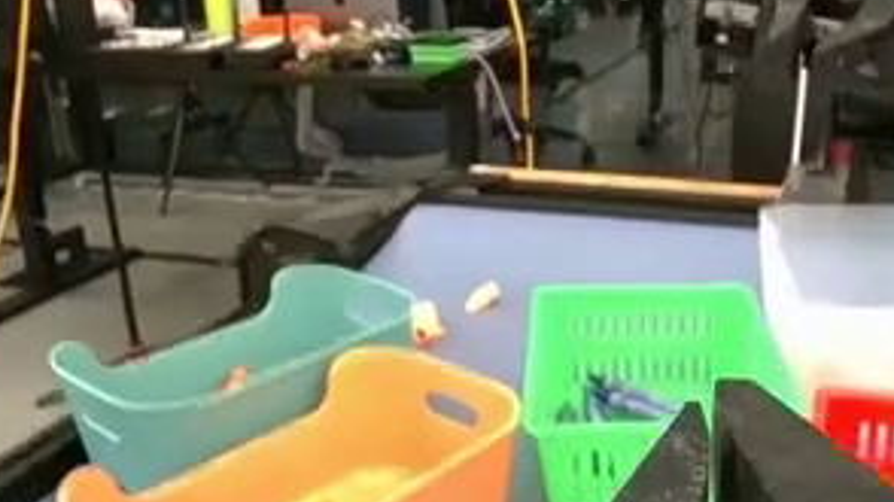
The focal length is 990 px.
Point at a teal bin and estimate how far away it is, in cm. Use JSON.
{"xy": [165, 418], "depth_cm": 38.9}
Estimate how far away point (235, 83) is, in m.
2.123
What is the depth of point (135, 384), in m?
0.472
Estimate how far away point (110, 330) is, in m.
2.656
